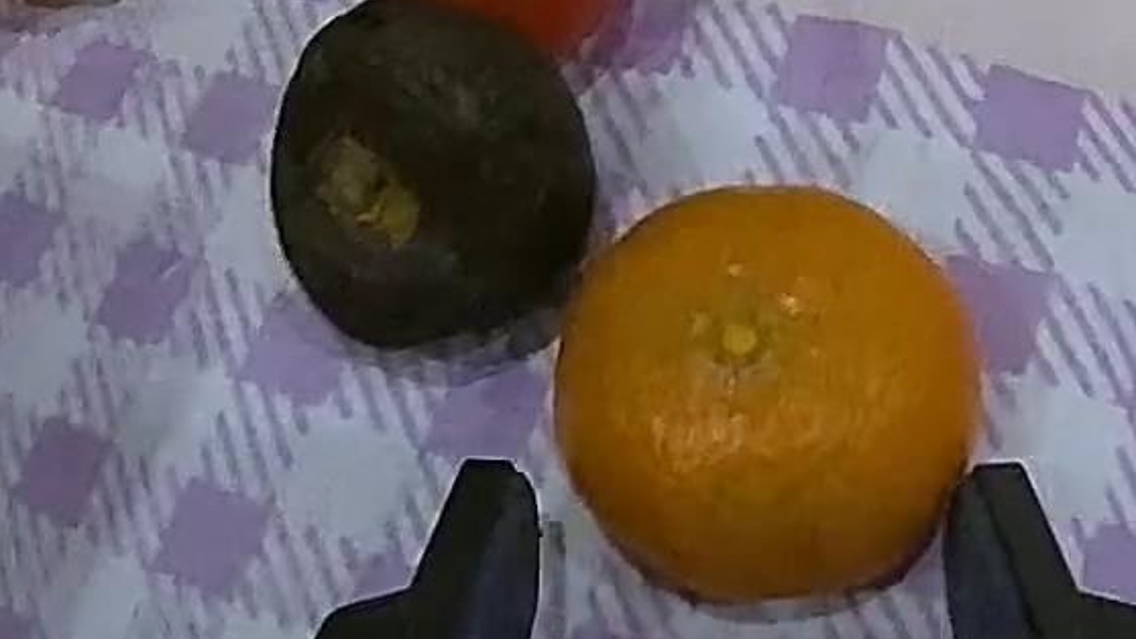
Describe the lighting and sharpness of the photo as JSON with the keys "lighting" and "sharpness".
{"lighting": "dim", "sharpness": "slightly soft"}

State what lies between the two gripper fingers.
An orange citrus fruit lies between the two gripper fingers.

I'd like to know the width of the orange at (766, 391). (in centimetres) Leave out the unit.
4.2

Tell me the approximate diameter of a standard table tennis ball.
A standard table tennis ball is about 40 mm in diameter.

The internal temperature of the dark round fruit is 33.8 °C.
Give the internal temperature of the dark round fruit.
The internal temperature of the dark round fruit is 33.8 °C.

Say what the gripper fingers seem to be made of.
The gripper fingers seem to be made of black plastic.

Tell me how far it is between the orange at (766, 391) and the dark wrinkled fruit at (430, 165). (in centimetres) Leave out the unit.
4.3

